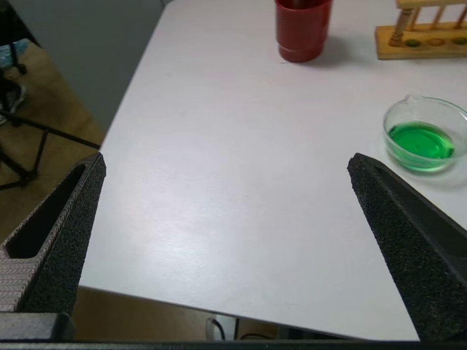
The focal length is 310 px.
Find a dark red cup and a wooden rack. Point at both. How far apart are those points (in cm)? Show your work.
Dark red cup: at (302, 15), depth ≈ 41.7 cm
Wooden rack: at (408, 40), depth ≈ 45.1 cm
Gap in the image plane ≈ 16.7 cm
Depth gap = 45.1 - 41.7 = 3.4 cm
Distance = √(gap in the image plane² + depth gap²) = √(16.7² + 3.4²) = 17.0 cm
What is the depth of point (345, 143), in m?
0.39
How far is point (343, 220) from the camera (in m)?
0.34
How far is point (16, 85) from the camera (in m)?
1.89
